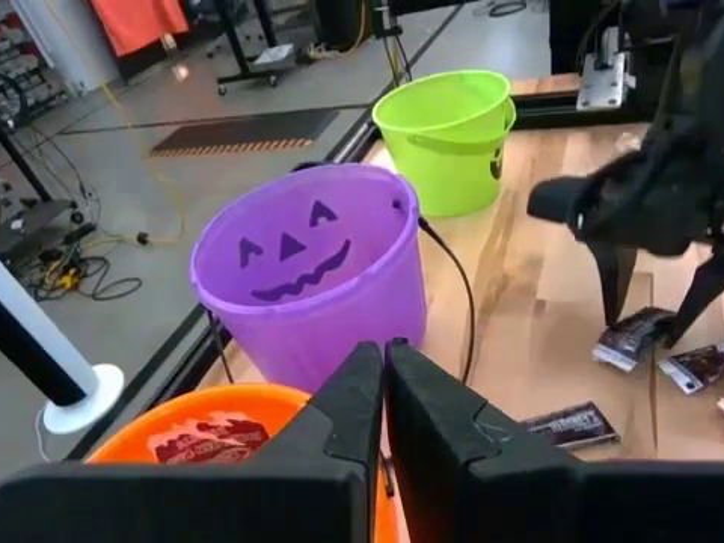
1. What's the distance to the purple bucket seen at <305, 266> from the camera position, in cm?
46 cm
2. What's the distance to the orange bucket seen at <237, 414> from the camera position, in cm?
25 cm
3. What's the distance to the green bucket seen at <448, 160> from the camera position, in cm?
49 cm
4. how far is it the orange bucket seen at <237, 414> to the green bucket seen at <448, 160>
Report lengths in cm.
34 cm
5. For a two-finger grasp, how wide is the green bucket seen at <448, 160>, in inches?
5 in
